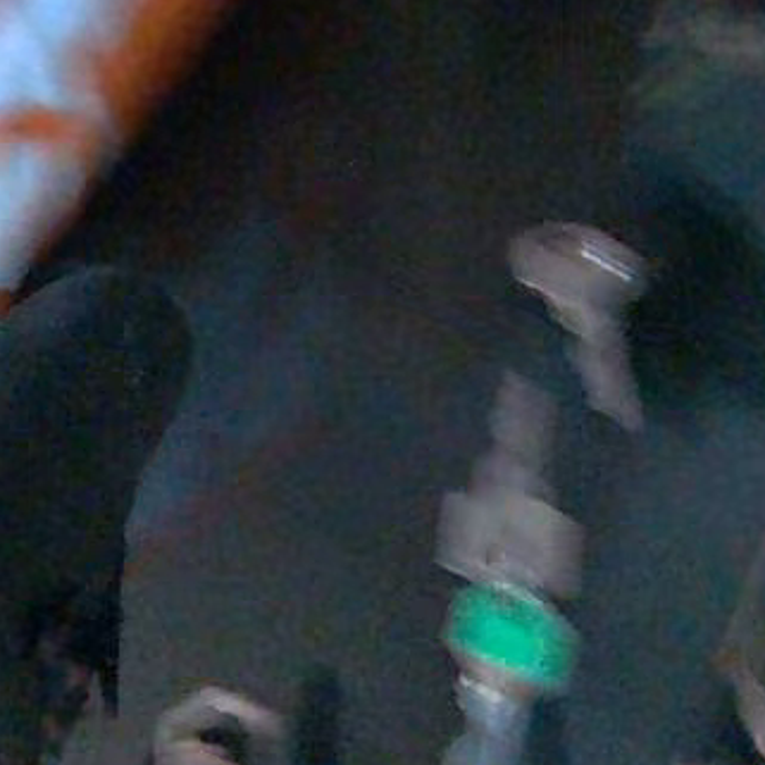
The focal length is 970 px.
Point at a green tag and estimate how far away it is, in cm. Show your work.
Position in the image: (504, 627)
Edges: (454, 607), (574, 658)
Span in the image = sqrt((574 - 454)^2 + (658 - 607)^2) = 130 px
Actual span ≈ 2.9 cm
Distance = focal length * actual span / span in the image = 970 * 2.9 / 130 = 21.6 cm
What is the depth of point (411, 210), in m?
0.281
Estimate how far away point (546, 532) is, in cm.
22.9
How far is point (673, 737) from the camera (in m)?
0.212
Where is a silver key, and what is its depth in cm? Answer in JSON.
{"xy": [585, 270], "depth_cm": 26.6}
